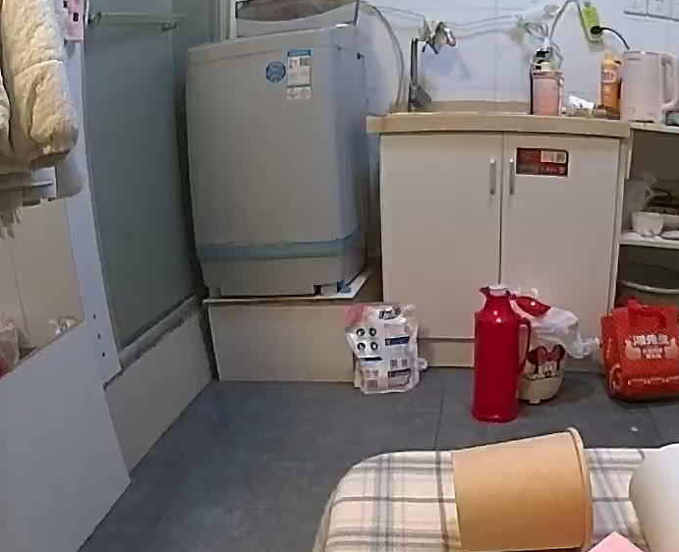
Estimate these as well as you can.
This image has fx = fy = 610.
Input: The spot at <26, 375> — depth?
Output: around 110 cm
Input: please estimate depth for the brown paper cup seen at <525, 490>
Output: around 35 cm
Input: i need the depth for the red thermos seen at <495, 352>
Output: around 152 cm
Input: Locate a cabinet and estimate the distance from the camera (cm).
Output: <502, 233>, 176 cm
